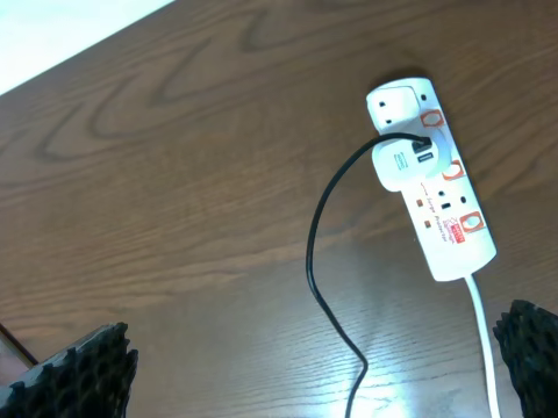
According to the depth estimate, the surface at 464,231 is 353mm from the camera.
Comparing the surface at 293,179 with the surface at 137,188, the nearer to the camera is the surface at 293,179.
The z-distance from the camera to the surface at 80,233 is 528mm.
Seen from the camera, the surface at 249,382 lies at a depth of 456mm.
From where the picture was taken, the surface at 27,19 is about 437mm away.
